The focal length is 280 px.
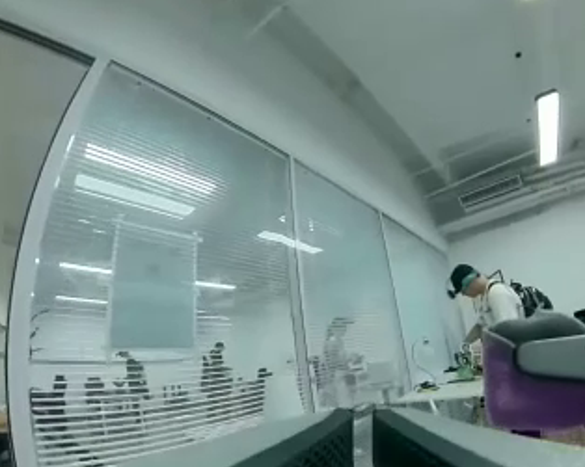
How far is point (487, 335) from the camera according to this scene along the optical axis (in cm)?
19.5

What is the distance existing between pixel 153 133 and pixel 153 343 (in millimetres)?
824

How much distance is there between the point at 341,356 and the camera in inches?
56.94

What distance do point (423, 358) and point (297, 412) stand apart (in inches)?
56.60

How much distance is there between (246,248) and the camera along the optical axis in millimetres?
1293

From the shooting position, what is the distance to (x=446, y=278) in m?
3.396

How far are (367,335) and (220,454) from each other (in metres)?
1.806

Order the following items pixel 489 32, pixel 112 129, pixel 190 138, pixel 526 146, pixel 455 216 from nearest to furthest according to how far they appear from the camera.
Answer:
pixel 112 129 → pixel 190 138 → pixel 489 32 → pixel 526 146 → pixel 455 216

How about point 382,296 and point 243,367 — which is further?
point 382,296

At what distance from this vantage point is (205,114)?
1.375 metres

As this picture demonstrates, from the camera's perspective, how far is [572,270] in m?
2.560

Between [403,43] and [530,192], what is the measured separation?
8.841 ft

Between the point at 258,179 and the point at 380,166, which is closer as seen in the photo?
the point at 258,179

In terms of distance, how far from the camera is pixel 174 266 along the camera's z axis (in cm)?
104.0

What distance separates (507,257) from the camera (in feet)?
10.712

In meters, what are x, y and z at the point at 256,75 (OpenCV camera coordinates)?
(-0.256, -0.998, 1.727)

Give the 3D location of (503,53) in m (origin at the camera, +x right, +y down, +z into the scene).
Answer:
(1.711, -1.670, 1.827)

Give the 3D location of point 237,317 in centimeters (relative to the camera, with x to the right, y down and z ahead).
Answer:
(-23.3, 33.8, 113.7)

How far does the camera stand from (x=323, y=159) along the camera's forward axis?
1987mm

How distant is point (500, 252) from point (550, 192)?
112.8cm

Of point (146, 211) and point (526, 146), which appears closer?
point (146, 211)

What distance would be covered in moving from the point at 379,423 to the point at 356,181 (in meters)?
2.279

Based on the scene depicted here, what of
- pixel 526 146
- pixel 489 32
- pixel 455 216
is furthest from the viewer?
pixel 455 216
